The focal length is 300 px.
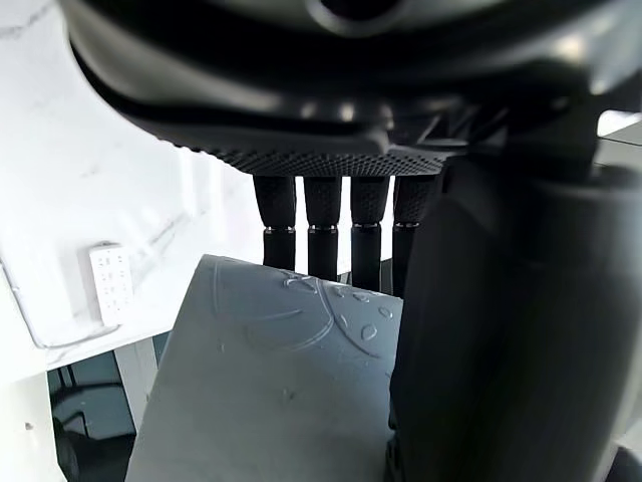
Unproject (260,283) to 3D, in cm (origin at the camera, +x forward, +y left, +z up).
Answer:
(8.6, 2.1, -0.8)

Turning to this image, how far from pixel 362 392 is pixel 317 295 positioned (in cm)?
2.9

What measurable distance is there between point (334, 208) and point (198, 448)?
9.8 centimetres

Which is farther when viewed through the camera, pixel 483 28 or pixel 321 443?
pixel 321 443

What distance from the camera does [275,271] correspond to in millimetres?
90

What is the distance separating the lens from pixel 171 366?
0.072 m

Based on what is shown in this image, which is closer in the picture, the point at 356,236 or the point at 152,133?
the point at 152,133

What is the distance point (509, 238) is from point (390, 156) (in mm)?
32

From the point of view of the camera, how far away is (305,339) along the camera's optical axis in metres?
0.078

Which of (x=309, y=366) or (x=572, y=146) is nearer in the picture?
(x=572, y=146)

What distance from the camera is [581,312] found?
0.131 feet

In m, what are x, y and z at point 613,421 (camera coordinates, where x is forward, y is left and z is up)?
(0.041, -0.040, -0.023)

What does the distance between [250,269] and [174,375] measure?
0.033 m

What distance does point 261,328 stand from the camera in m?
0.077

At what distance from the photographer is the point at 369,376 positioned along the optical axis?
0.072 metres

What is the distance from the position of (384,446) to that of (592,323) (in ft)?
0.153

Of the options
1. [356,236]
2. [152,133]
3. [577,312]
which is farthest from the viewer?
[356,236]

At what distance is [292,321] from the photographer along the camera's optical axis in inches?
3.16

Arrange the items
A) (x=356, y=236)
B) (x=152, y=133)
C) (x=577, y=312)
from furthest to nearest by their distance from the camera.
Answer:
1. (x=356, y=236)
2. (x=152, y=133)
3. (x=577, y=312)

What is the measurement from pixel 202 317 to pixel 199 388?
0.055 feet

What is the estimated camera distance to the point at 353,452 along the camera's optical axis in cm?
6.4

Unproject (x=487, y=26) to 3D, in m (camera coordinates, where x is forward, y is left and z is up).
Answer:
(0.041, -0.021, 0.032)

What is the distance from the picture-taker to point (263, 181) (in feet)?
0.391
